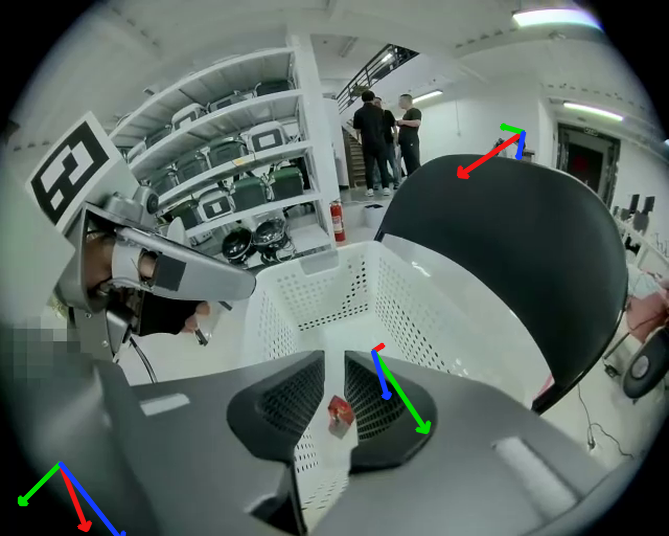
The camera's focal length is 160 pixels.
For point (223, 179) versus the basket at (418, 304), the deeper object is point (223, 179).
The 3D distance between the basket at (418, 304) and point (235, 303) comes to 137 centimetres.
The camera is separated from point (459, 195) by 20 centimetres.
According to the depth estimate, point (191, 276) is 8 centimetres from the camera.
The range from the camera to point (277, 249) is 140 centimetres.
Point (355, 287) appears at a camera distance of 37 centimetres.
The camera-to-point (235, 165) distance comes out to 92 centimetres.
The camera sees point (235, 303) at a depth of 119 centimetres.
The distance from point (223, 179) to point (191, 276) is 187 centimetres.
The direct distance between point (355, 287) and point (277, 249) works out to 120 centimetres.
